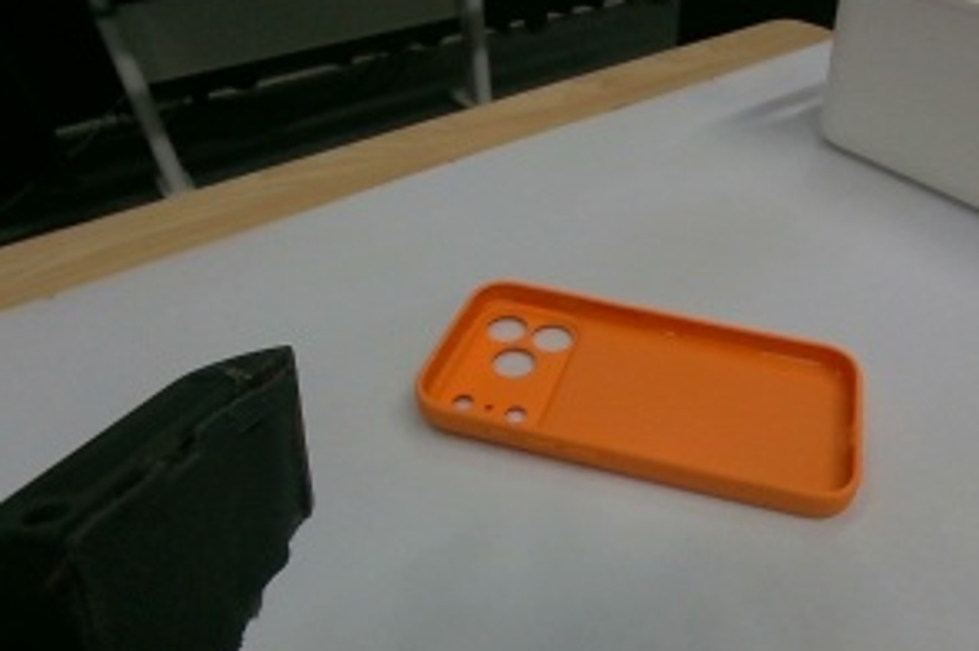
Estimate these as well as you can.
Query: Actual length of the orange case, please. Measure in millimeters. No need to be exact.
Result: roughly 155 millimeters
